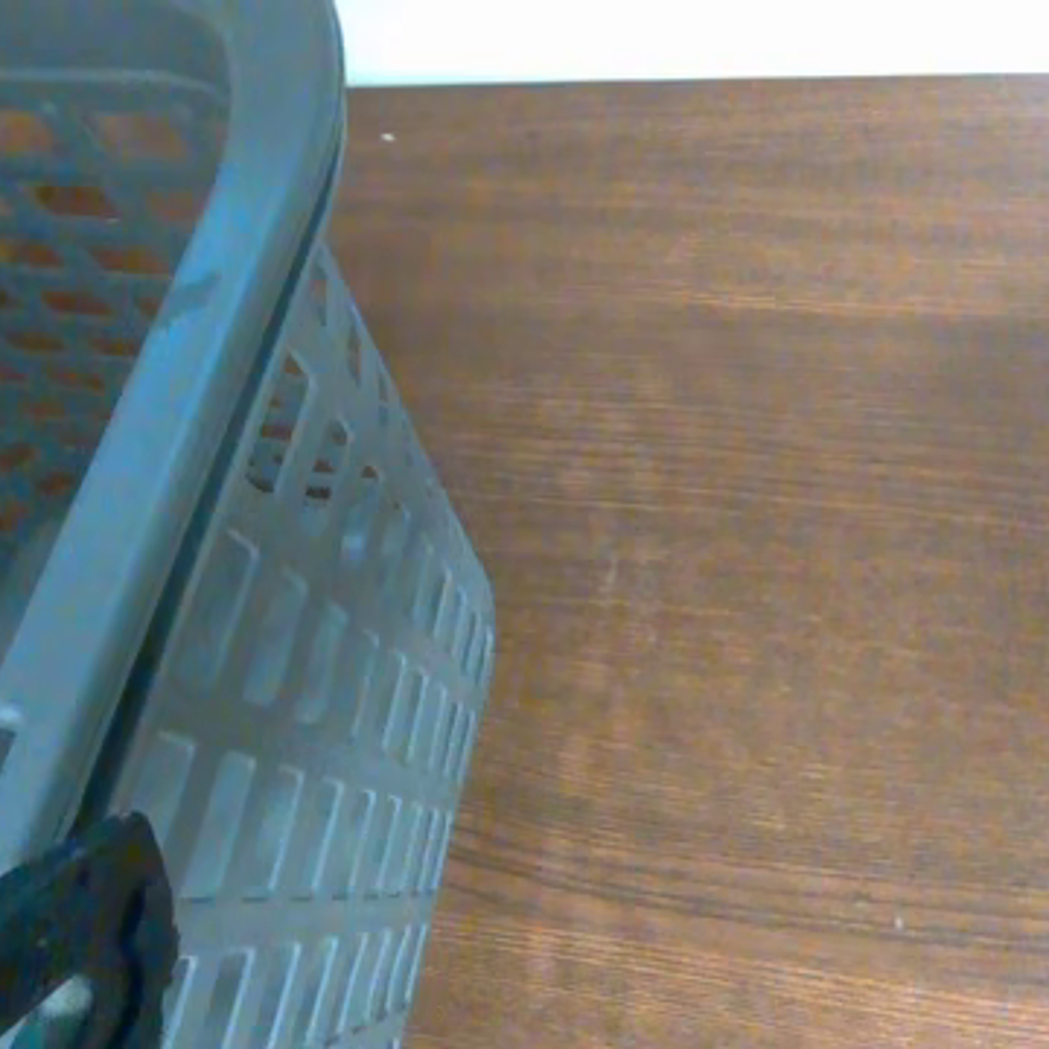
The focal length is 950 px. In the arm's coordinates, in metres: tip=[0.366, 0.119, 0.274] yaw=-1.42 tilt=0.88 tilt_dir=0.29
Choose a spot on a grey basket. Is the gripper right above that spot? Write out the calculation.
Grey basket: pixel (100, 592)
Where the gripper would land: (761, 917)
Offset right in the image ≈ -0.069 m
Offset up in the image ≈ 0.032 m
Image right, in the arm's axes = (cos(yaw), sin(yaw)) = (cos(-1.42), sin(-1.42)) = (0.150, -0.989)
Image up, in the arm's axes = (-sin(yaw), cos(yaw)) = (0.989, 0.150)
Move = offset right · image right + offset up · image up = -0.069 · (0.150, -0.989) + 0.032 · (0.989, 0.150) = (0.021, 0.073) m
New position = tip + move = (0.366, 0.119) + (0.021, 0.073) = (0.387, 0.192) m
Length of the move = √(0.021² + 0.073²) = 0.076 m
Lined up (within 0.02 m)? 0.076 ≥ 0.02, so no
